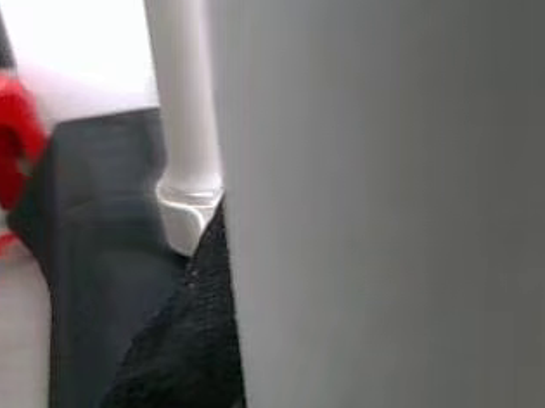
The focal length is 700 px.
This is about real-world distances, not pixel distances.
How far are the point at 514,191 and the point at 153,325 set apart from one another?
0.141ft

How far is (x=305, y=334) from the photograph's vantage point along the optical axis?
0.179ft

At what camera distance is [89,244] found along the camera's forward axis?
41.8cm

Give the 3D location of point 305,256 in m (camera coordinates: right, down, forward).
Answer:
(0.002, 0.004, 0.052)

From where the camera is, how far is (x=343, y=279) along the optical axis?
51 mm

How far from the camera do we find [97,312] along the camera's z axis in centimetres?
36.4

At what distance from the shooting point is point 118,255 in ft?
1.327

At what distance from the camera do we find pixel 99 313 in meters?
0.362

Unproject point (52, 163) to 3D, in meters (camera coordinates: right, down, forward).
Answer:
(-0.152, -0.029, 0.514)

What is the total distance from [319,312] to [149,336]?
0.025 m

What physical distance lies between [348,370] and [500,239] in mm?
16

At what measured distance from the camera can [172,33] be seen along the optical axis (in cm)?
33.8

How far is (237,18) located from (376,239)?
1.8 cm

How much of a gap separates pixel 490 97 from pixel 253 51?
1.6 cm

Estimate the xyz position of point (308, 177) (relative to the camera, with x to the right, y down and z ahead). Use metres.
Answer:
(0.003, -0.002, 0.049)

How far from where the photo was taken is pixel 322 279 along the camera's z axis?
5.2cm

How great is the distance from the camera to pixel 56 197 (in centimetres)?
46.9
